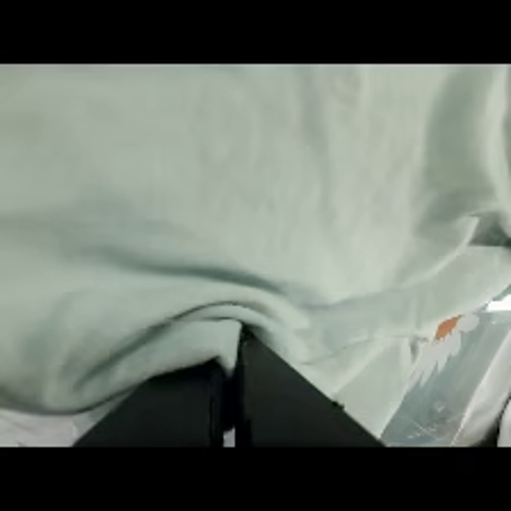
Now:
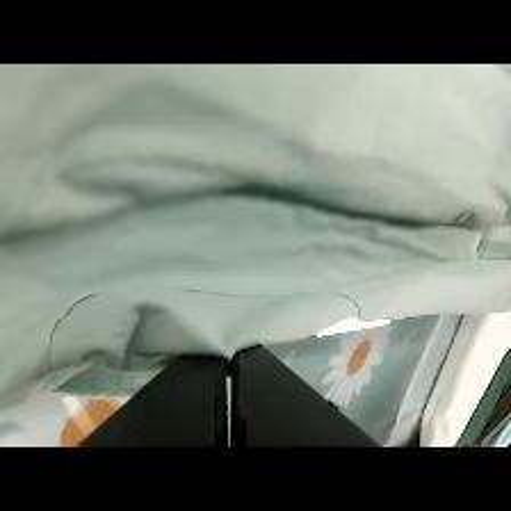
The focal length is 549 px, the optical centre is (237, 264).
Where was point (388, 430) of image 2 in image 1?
[462, 426]
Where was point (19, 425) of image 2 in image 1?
out of view
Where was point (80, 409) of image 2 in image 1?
out of view
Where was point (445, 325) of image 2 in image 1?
out of view
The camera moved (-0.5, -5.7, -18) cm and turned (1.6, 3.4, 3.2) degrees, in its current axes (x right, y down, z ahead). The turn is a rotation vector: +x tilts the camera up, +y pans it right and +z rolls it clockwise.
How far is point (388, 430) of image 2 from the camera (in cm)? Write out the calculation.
In image 1: (462, 426)
Lens distortion: small
With the camera's turn undone = (462, 426) rotated by (-1.6, -3.4, -3.2) degrees = (435, 427)
Parallax in x = 435 - 388 = 47 px
Pixels from centre = 435 - 237 = 198 px
Depth = (focal length · move right - pixels from centre · move ahead) / parallax = (549 · (-0.5) - 198 · (-18)) / 47 = (-274.5 - (-3564)) / 47 = 3289.5 / 47 = 70.0 cm
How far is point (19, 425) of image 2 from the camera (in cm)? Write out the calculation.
In image 1: out of view, so can't triangulate
Depth by eye ≈ 27.5 cm
